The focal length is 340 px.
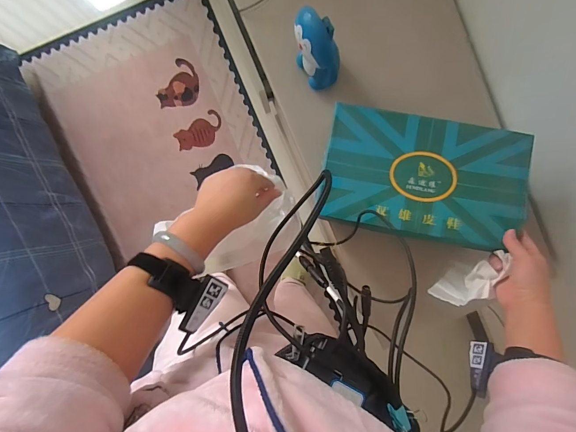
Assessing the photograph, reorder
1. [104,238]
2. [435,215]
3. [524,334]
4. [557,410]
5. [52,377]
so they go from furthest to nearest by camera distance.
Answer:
[104,238] → [435,215] → [524,334] → [557,410] → [52,377]

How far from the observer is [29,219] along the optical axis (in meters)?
1.019

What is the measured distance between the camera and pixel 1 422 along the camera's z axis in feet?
0.669

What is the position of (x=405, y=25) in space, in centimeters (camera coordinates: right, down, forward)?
(24.2, -38.8, 70.0)

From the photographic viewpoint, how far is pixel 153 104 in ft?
4.344

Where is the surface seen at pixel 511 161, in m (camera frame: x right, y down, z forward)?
(0.367, -0.088, 0.542)

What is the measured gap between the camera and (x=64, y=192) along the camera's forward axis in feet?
3.939

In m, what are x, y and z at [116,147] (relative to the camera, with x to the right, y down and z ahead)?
(-0.647, -0.257, 1.320)

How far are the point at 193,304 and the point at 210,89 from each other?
3.706ft

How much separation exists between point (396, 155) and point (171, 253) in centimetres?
38.7

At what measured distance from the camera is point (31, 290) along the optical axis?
0.944 metres

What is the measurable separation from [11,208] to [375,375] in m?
1.094

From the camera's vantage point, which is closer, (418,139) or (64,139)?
(418,139)

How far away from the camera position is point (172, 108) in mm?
1329

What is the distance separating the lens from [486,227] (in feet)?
1.712

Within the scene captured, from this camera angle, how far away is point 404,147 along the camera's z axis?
0.560m

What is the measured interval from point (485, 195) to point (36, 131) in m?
1.357

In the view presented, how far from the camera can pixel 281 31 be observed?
0.669m

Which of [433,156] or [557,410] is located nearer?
[557,410]

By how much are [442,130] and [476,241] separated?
19.2 cm

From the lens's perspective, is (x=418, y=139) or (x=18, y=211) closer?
(x=418, y=139)

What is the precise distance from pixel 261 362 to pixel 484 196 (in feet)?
1.524

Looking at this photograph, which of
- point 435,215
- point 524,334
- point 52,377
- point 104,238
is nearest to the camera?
point 52,377
